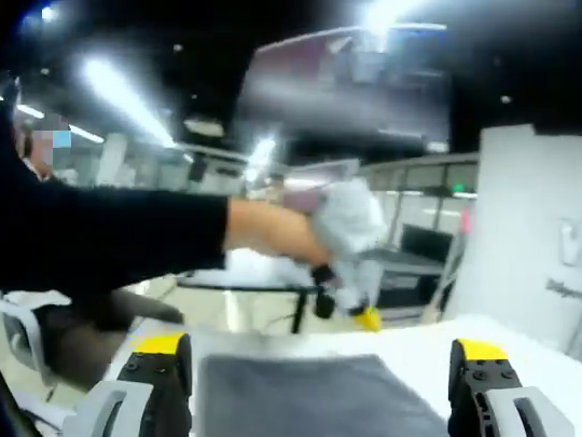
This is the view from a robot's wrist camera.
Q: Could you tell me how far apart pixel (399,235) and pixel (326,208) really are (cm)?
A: It's about 412.4 cm.
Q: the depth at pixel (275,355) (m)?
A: Somewhere near 0.358 m.
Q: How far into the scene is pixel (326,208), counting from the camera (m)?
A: About 0.262 m from the camera.
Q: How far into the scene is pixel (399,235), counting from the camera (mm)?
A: Around 3885 mm.
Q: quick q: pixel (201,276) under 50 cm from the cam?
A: yes
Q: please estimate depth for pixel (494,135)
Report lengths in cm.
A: It's 179.0 cm away.
